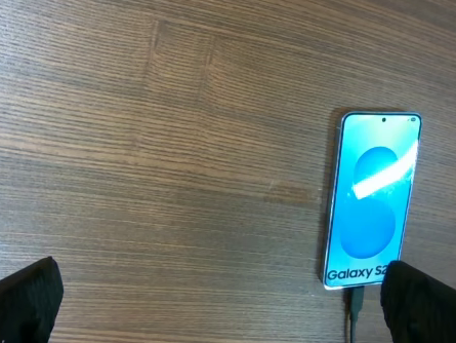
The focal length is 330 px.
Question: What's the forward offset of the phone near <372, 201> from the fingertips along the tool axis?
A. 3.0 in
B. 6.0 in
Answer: B.

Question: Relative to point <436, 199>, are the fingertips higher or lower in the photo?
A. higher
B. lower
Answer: B.

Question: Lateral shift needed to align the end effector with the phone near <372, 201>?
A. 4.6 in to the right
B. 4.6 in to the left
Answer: A.

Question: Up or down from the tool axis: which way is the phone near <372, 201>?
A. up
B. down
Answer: B.

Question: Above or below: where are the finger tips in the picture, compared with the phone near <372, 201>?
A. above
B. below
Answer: B.

